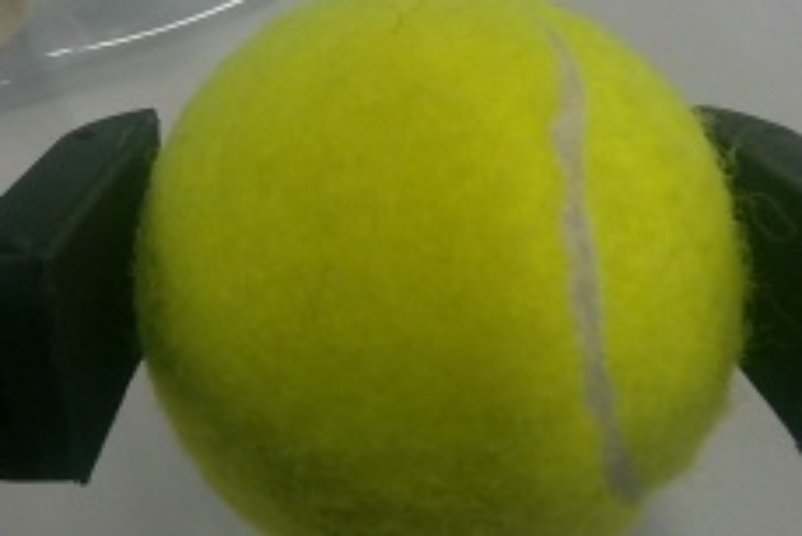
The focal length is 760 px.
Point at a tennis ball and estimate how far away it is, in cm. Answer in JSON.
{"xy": [443, 268], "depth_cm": 6.4}
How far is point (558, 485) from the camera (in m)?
0.066
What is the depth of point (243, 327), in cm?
6.8
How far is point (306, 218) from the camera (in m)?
0.067
